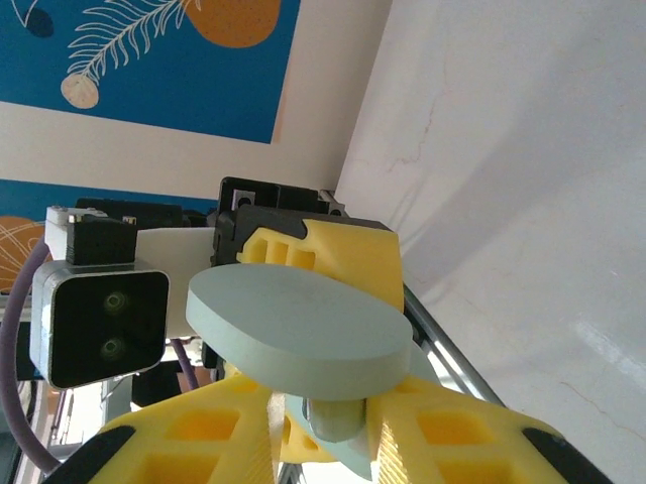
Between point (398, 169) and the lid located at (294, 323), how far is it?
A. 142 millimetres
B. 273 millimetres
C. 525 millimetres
C. 525 millimetres
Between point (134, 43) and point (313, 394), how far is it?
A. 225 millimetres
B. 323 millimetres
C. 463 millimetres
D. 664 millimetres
D. 664 millimetres
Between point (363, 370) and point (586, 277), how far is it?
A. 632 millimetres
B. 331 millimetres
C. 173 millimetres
B. 331 millimetres
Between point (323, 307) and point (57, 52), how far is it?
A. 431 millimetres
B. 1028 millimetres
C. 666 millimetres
C. 666 millimetres
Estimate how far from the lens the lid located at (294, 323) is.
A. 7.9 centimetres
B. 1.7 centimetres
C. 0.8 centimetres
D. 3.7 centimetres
A. 7.9 centimetres
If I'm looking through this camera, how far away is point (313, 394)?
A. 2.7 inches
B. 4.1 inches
A. 2.7 inches
